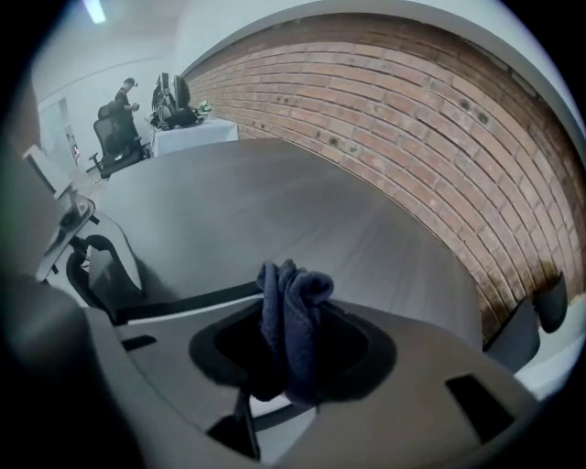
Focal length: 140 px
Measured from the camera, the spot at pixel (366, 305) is 177 mm away.
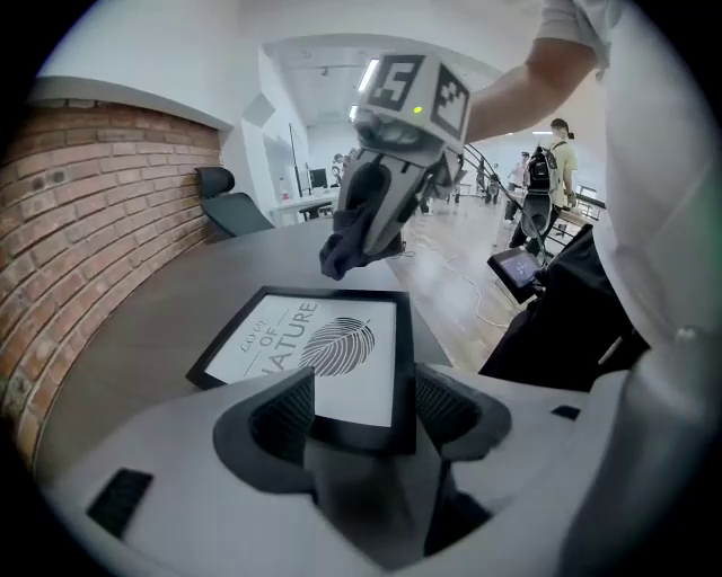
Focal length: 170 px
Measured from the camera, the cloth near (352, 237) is 161 mm away.
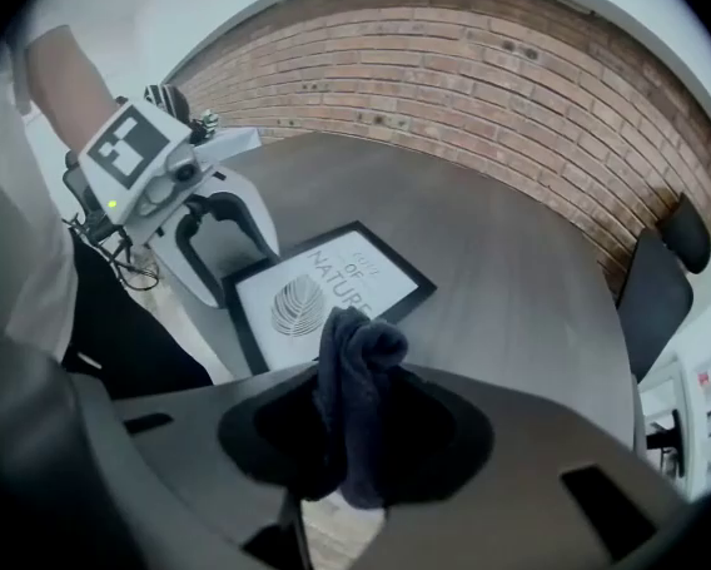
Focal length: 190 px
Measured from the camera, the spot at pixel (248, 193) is 159 mm away.
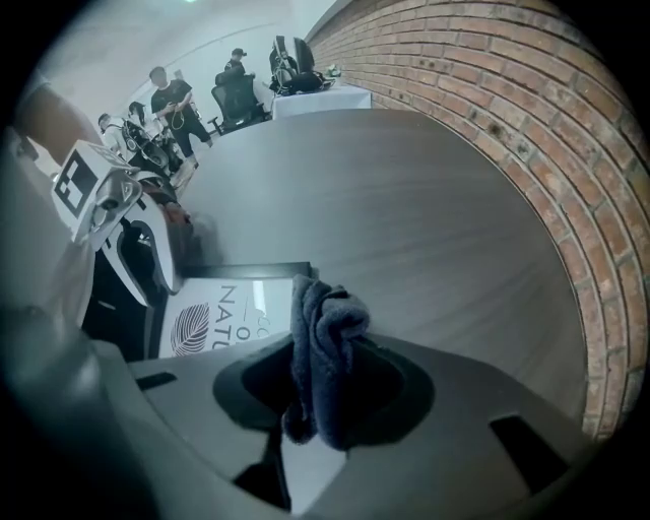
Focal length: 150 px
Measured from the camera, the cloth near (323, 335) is 84 mm away.
